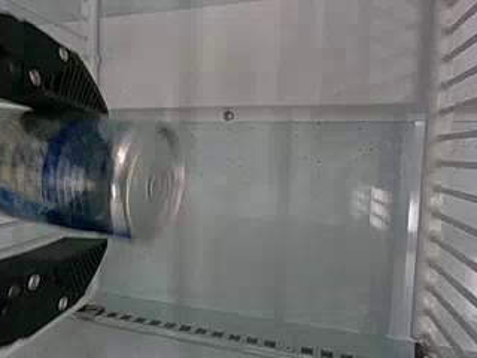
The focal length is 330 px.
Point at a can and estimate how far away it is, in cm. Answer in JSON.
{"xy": [78, 170], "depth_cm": 13.1}
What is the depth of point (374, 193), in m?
0.258
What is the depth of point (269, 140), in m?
0.275
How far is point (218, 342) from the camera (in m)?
0.255
